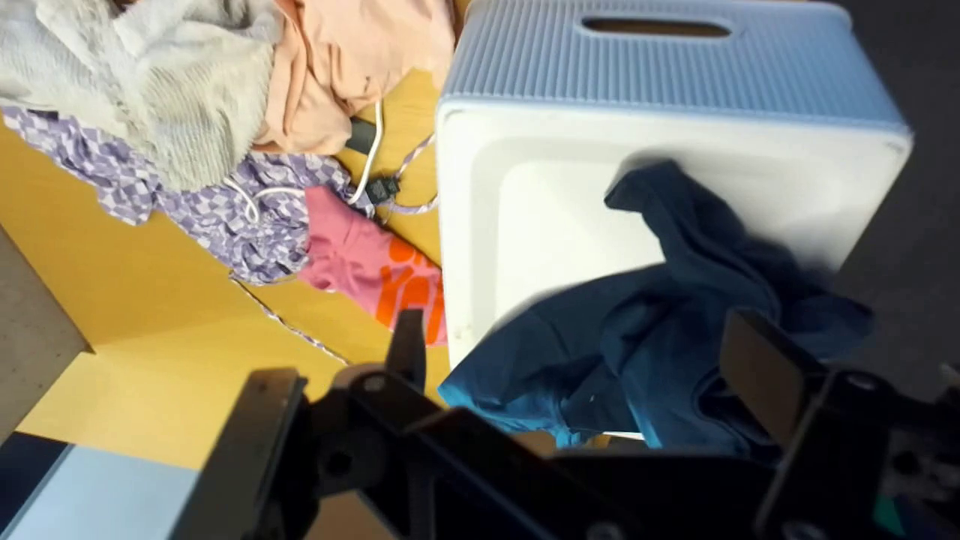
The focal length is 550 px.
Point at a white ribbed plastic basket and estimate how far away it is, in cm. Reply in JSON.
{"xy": [569, 217], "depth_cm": 37.8}
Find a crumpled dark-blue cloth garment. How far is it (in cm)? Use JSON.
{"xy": [660, 322], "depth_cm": 40.1}
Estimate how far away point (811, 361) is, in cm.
13.2
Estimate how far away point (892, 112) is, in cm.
29.9
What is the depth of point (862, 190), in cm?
31.5
